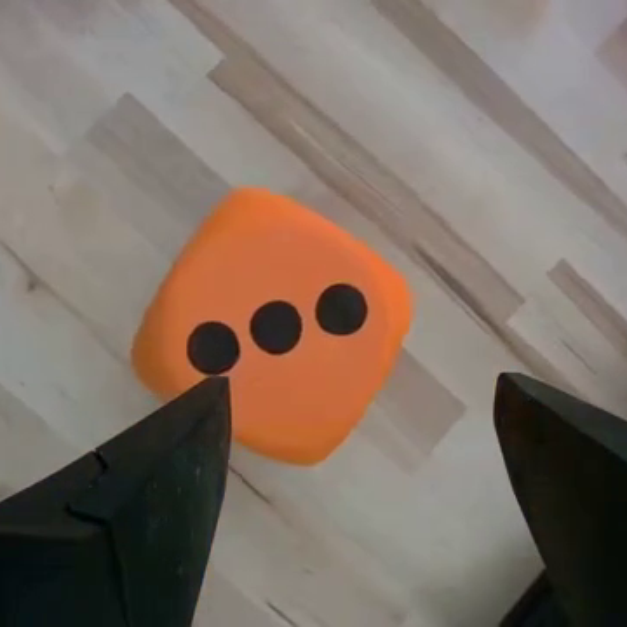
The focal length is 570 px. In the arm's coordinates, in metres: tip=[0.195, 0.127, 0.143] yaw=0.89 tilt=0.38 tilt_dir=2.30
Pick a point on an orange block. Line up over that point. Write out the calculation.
Orange block: pixel (277, 314)
Spot straight below the gripper: (339, 369)
Error right in the image ≈ -0.021 m
Error up in the image ≈ 0.018 m
Image right, in the arm's axes = (cos(yaw), sin(yaw)) = (cos(0.89), sin(0.89)) = (0.629, 0.777)
Image up, in the arm's axes = (-sin(yaw), cos(yaw)) = (-0.777, 0.629)
Move = error right × image right + error up × image up = -0.021 × (0.629, 0.777) + 0.018 × (-0.777, 0.629) = (-0.027, -0.005) m
New position = tip + move = (0.195, 0.127) + (-0.027, -0.005) = (0.168, 0.122) m
Length of the move = √((-0.027)² + (-0.005)²) = 0.027 m
Lined up to begin with (within 0.02 m)? 0.027 ≥ 0.02, so no
